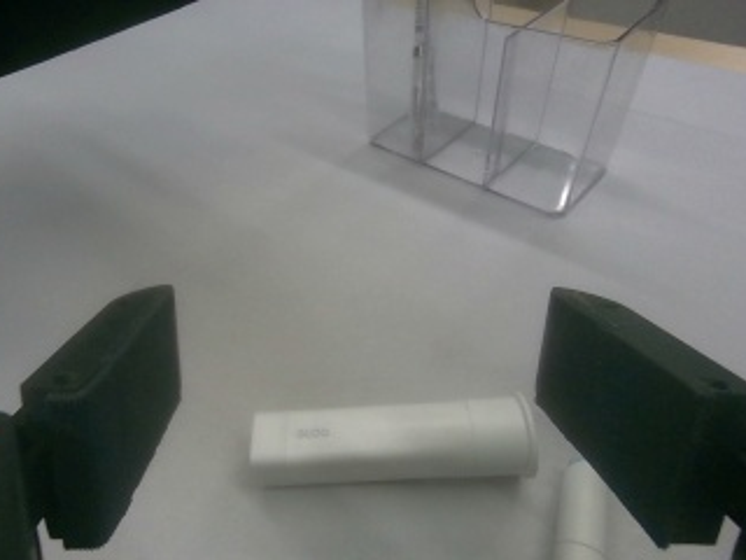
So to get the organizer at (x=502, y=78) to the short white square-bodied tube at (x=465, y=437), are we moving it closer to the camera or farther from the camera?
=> closer
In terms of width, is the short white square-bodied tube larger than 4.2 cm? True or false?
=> False.
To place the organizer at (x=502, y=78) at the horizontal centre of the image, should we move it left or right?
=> left
